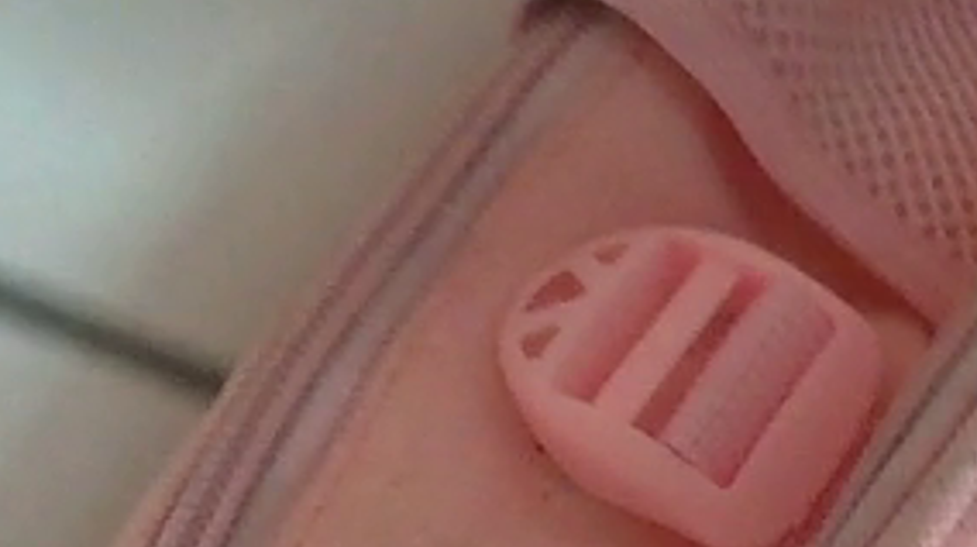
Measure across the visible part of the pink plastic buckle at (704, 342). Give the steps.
Actual span ≈ 3.6 cm
Edge pixels: (611, 499), (760, 251)
Span in the image = √((760 − 611)² + (499 − 251)²) = 289 px
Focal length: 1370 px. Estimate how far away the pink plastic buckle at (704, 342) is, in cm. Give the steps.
Depth = focal length × actual span ÷ span in the image = 1370 × 3.6 ÷ 289 = 17.1 cm
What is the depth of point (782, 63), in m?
0.174
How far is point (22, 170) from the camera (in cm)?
15.9
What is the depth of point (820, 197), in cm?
18.0
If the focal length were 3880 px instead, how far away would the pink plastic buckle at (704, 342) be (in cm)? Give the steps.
Depth = focal length × actual span ÷ span in the image = 3880 × 3.6 ÷ 289 = 48.3 cm
